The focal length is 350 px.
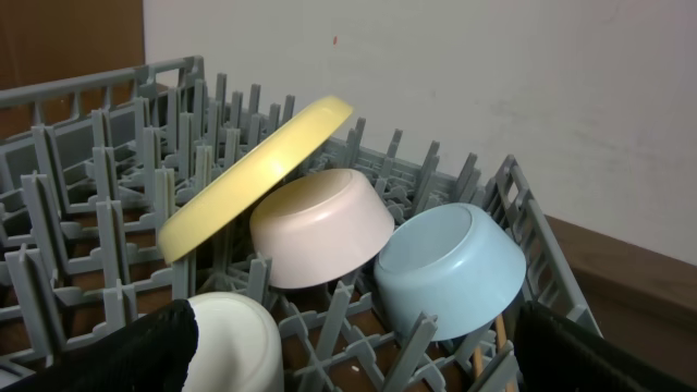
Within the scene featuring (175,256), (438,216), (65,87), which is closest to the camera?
(175,256)

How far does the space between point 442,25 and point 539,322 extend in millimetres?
524

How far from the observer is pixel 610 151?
532mm

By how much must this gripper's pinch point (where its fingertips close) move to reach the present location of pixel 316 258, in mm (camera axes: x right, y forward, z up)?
(-23, 148, -9)

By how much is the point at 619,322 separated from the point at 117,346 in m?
0.485

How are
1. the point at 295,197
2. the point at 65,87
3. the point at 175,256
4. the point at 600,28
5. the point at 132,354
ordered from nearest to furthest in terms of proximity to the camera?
the point at 132,354 → the point at 175,256 → the point at 295,197 → the point at 65,87 → the point at 600,28

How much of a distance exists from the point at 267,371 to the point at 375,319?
0.564ft

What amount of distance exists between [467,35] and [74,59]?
1.953 feet

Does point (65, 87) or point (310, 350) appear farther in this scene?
point (65, 87)

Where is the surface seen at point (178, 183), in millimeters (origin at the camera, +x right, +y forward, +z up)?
(-195, 397, 15)

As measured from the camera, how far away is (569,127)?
1.745 ft

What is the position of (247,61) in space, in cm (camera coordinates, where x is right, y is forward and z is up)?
(-17.9, 61.2, 23.4)

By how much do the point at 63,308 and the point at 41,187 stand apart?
0.278ft

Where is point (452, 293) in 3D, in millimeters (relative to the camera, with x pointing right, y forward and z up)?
(67, 232, -64)

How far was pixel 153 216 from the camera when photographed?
1.068ft

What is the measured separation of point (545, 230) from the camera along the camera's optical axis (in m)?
0.328

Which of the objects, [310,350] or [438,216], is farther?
[438,216]

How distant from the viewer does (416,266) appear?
24.8cm

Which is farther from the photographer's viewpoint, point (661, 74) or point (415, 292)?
point (661, 74)

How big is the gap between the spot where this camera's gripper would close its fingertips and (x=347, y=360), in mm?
194

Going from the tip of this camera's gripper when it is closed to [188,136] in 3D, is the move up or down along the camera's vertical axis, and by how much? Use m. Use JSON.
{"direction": "up", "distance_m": 0.098}

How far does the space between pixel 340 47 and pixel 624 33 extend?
39.5 centimetres

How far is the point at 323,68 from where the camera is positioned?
584mm

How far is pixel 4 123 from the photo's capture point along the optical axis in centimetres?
34.1

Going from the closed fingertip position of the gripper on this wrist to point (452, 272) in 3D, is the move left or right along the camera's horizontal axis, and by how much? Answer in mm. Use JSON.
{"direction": "right", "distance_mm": 68}

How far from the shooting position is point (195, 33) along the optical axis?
2.014 feet

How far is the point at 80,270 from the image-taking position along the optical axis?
0.270 meters
